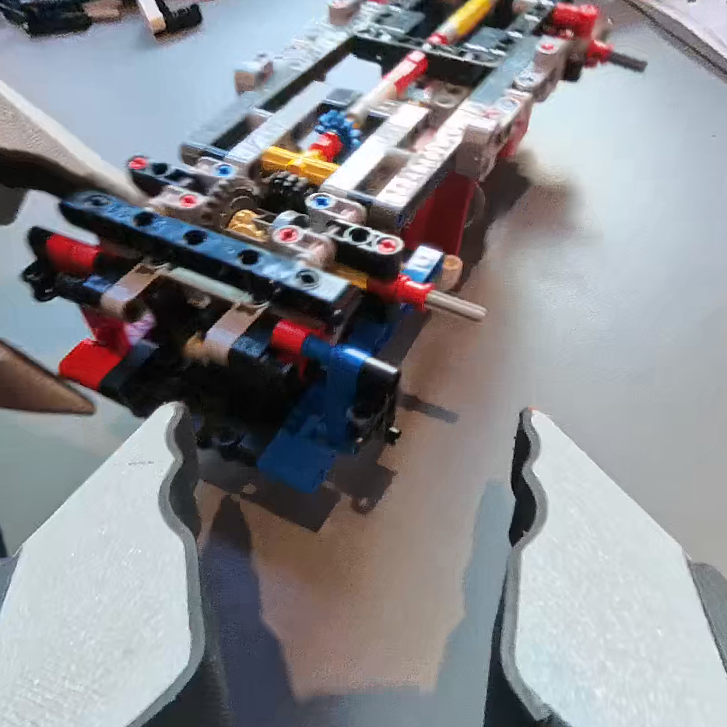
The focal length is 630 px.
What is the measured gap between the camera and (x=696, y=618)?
0.076m

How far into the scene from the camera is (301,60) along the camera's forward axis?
23.4 cm

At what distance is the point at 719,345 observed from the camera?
0.220m

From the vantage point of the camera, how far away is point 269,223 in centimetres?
17.8

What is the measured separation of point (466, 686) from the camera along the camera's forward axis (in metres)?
0.155

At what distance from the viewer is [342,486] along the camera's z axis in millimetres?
200

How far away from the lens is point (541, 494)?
10.2cm

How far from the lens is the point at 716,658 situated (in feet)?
0.232
